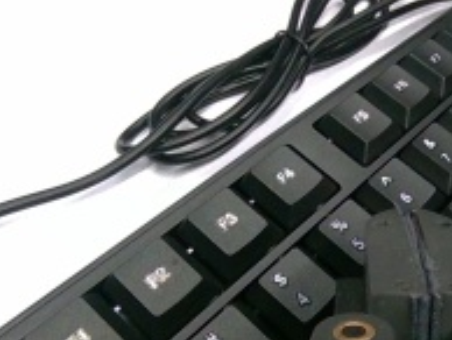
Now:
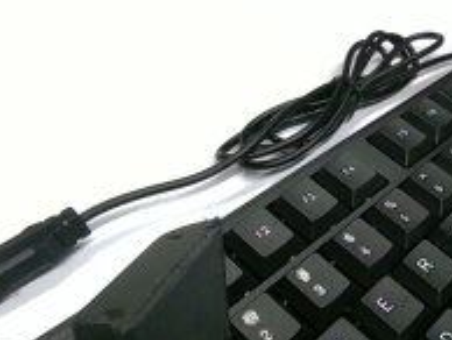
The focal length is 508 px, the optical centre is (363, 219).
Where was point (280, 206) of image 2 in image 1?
[187, 233]
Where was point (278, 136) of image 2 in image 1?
[201, 116]
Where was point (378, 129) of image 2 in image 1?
[328, 111]
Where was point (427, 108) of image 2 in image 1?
[395, 79]
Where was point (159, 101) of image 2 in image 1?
[44, 66]
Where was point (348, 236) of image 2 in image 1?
[278, 276]
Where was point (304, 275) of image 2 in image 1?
out of view
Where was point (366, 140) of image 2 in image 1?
[313, 127]
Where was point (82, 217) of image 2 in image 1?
out of view
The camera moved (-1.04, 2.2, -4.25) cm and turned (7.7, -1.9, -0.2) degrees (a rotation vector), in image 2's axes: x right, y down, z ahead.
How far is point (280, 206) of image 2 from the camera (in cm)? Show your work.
In image 1: (187, 233)
Lens distortion: small
Corrected for the turn = (187, 233) rotated by (-7.7, 1.9, 0.2) degrees = (203, 301)
Shift in y = 301 − 206 = 95 px
Pixels from centre = 301 − 219 = 82 px
Depth = (focal length × move down − pixels from centre × move ahead) ÷ shift = (508 × 2.2 − 82 × (-4.25)) ÷ 95 = (1117.6 − (-348.5)) ÷ 95 = 1466.1 ÷ 95 = 15.4 cm
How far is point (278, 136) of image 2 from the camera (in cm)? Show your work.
In image 1: (201, 116)
Lens distortion: small
Corrected for the turn = (201, 116) rotated by (-7.7, 1.9, 0.2) degrees = (222, 186)
Shift in x = 222 − 278 = -56 px
Pixels from centre = 222 − 363 = -141 px
Depth = (focal length × move right − pixels from centre × move ahead) ÷ shift = (508 × (-1.04) − (-141) × (-4.25)) ÷ (-56) = (-528.32 − 599.25) ÷ (-56) = -1127.57 ÷ (-56) = 20.1 cm
